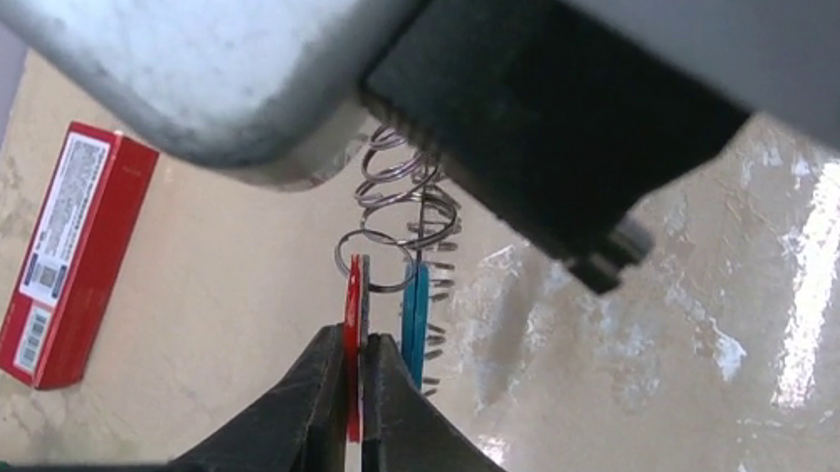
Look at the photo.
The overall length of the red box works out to 18 centimeters.
